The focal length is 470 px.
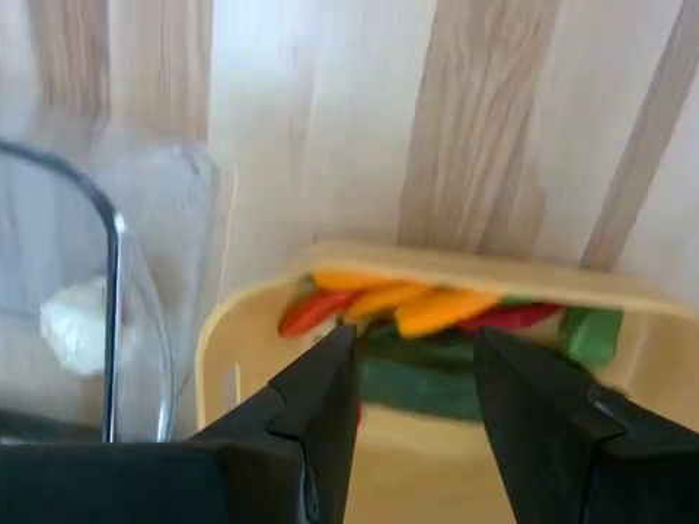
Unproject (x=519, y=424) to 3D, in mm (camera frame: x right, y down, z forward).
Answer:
(29, 28, 79)

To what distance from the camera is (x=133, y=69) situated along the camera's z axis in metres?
0.204

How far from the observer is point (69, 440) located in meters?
0.278

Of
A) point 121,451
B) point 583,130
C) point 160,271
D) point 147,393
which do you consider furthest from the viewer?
point 147,393

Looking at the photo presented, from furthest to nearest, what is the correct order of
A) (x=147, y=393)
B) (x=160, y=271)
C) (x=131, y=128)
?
(x=147, y=393) → (x=160, y=271) → (x=131, y=128)

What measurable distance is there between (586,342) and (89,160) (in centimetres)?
24.1

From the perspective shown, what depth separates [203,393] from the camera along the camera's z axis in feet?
0.546

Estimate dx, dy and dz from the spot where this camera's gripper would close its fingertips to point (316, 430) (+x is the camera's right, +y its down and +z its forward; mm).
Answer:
(-20, 3, -43)

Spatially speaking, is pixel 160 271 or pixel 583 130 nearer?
pixel 583 130

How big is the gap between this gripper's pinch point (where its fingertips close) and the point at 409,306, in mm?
96

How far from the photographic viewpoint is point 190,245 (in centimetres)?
23.4

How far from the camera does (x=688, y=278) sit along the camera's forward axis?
0.688ft

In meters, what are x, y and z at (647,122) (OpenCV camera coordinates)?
(0.122, -0.057, 0.187)

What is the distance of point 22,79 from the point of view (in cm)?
21.2

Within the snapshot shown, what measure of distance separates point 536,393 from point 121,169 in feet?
0.693

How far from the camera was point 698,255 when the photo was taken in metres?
0.205

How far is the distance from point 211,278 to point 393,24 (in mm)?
144

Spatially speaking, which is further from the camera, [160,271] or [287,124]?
[160,271]

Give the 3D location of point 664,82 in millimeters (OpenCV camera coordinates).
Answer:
(125, -72, 180)

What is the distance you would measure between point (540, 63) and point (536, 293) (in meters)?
0.092

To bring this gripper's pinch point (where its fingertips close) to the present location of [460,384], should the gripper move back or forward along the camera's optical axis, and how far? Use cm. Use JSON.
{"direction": "forward", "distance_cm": 9.7}

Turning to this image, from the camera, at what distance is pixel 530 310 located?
8.31 inches

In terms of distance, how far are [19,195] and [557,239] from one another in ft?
0.837

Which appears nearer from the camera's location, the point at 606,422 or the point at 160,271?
the point at 606,422

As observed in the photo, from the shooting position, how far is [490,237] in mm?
214

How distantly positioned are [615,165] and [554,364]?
14.9 centimetres

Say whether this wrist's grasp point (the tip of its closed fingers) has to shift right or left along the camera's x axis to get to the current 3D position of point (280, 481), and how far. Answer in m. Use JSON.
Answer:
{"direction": "left", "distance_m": 0.023}
